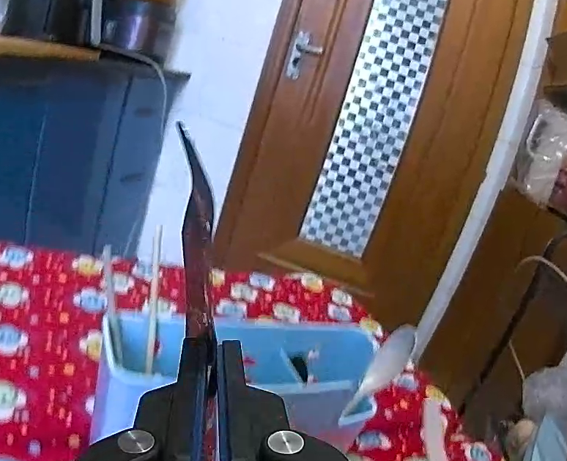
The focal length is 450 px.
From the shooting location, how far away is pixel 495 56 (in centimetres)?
140.8

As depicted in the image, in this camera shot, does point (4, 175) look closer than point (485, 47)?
Yes

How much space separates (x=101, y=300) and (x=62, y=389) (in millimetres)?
146

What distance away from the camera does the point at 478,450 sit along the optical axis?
397mm

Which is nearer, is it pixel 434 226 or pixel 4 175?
pixel 4 175

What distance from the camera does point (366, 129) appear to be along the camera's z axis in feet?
5.106

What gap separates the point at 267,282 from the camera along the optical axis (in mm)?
612

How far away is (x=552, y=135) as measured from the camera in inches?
46.61

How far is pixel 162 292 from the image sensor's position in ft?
1.644

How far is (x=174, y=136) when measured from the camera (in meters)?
1.625

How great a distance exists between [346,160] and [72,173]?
931mm

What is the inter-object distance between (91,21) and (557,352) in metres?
1.379

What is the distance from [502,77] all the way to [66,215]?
4.908ft

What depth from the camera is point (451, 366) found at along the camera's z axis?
4.503 ft

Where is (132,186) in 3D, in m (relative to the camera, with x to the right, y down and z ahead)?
(-0.519, -0.154, 1.504)

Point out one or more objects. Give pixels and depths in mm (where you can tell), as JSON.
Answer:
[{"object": "wooden door", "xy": [387, 70], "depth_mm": 1489}, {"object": "pale blue utensil holder", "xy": [299, 371], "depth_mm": 320}, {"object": "white spoon", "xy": [387, 356], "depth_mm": 327}, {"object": "knife", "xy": [198, 239]}]

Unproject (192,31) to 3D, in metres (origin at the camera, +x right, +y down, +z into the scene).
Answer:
(-0.315, -0.731, 1.520)

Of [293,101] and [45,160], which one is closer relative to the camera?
[45,160]
